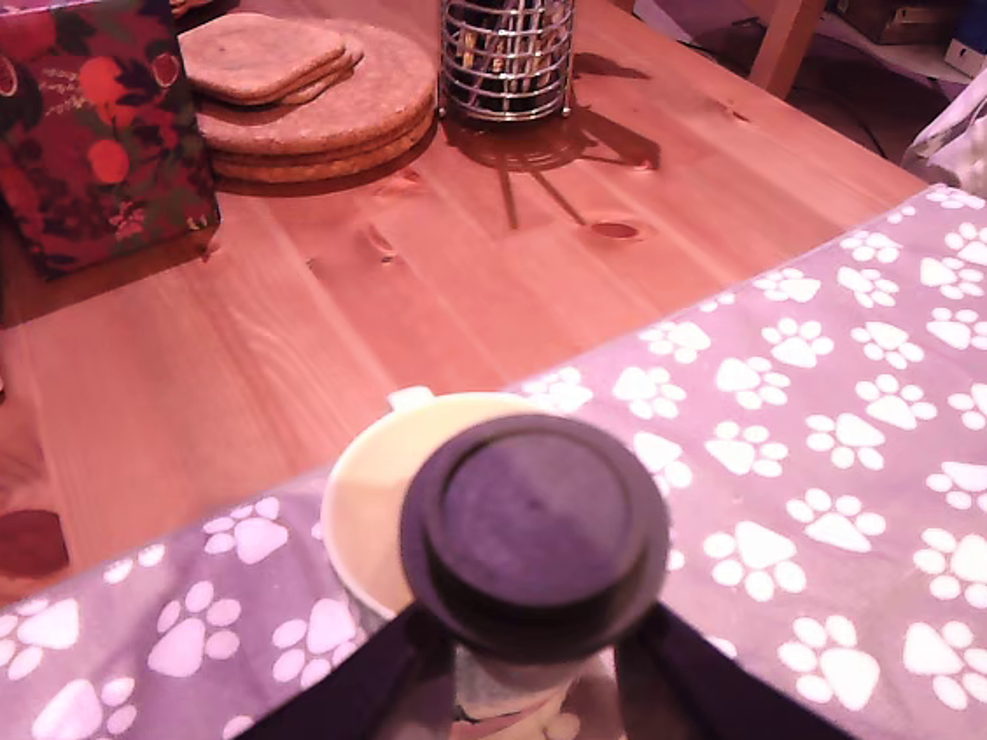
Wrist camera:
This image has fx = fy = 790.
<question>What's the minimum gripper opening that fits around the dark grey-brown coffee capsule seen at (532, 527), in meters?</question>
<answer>Best guess: 0.034 m.</answer>
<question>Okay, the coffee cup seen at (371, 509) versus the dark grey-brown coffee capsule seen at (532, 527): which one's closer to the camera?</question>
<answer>The dark grey-brown coffee capsule, by the look of it.</answer>
